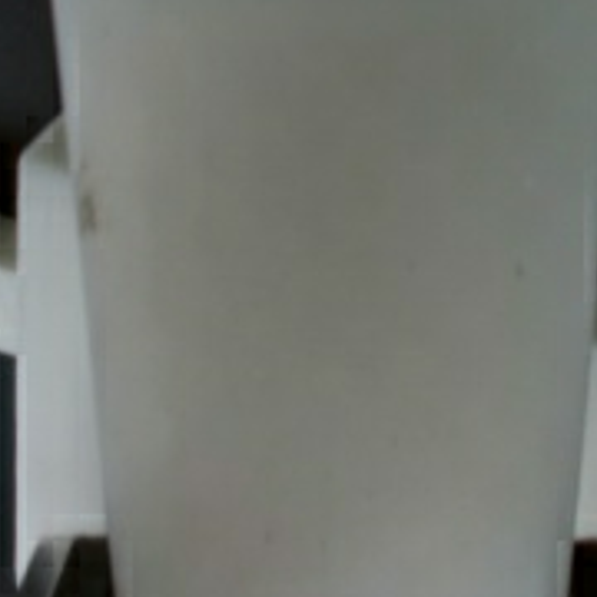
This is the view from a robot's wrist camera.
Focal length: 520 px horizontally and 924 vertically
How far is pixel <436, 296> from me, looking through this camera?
Somewhere near 2.5 inches.
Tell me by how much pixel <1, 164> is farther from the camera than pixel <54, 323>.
Something like 4.7 inches.
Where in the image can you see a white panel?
<320, 263>
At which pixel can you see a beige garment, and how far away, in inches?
I don't see a beige garment.
